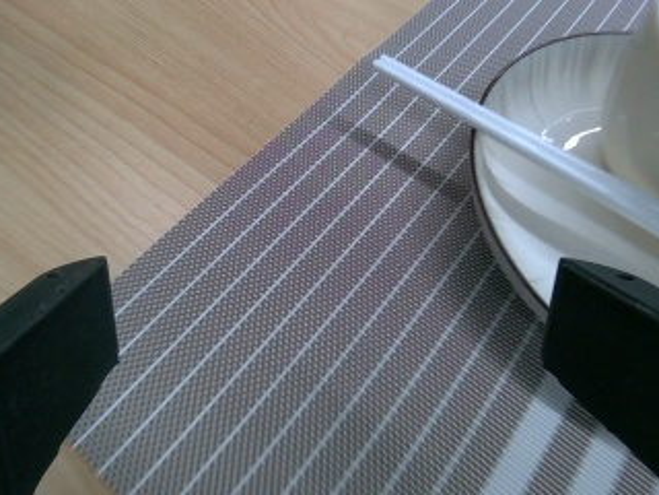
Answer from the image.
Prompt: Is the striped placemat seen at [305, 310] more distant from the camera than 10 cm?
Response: Yes

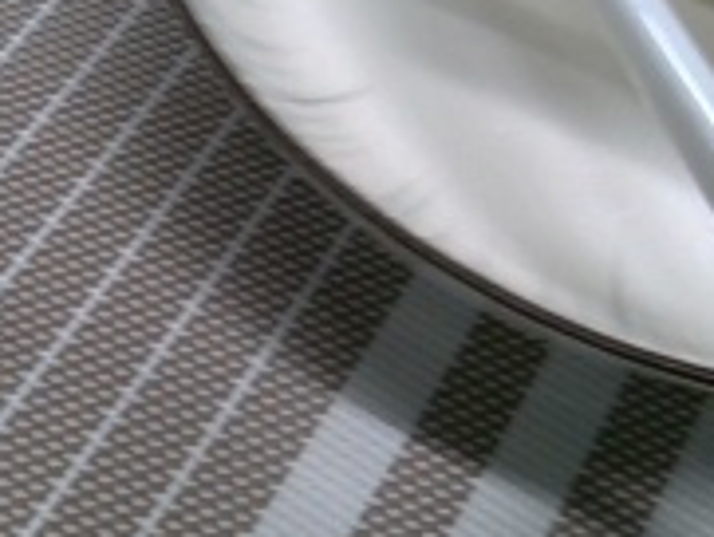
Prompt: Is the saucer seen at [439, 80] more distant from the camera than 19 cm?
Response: No

